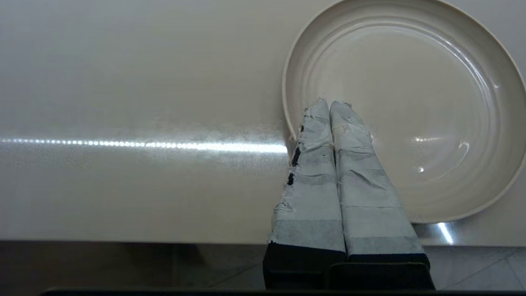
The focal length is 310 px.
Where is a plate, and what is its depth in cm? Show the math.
Pixel: (407, 102)
Endpoints: (314, 18), (515, 178)
Apparent size = √((515 - 314)² + (178 - 18)²) = 257 px
True size ≈ 20.9 cm
Distance = focal length · true size / apparent size = 310 · 20.9 / 257 = 25.2 cm
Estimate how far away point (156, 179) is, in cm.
22.8
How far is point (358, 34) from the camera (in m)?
0.29
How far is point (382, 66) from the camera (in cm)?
28.3
